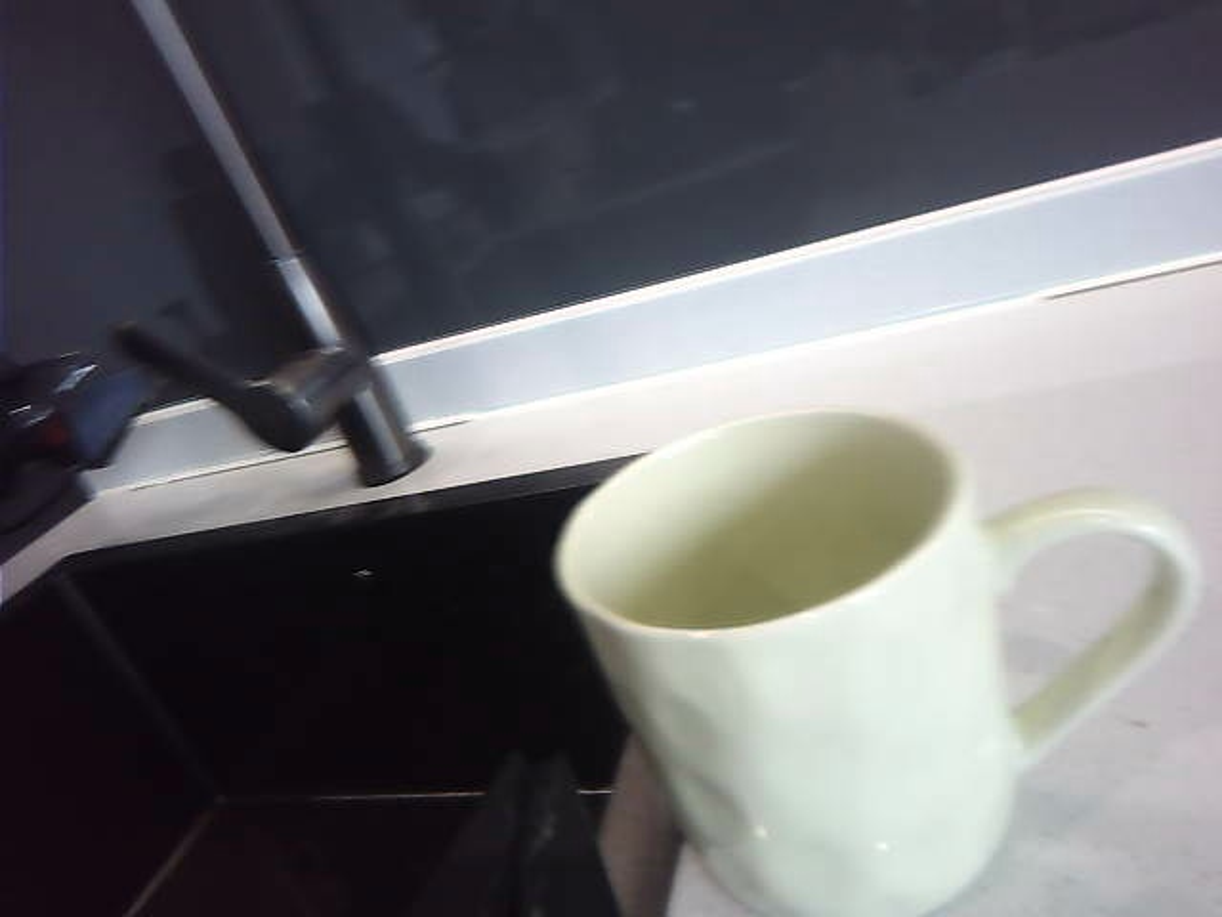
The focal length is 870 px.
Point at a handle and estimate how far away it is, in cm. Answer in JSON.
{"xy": [1033, 526], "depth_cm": 17.4}
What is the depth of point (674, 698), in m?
0.165
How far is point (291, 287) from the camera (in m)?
0.502
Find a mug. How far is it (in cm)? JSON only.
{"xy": [783, 583], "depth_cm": 22.5}
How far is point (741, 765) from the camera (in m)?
0.167
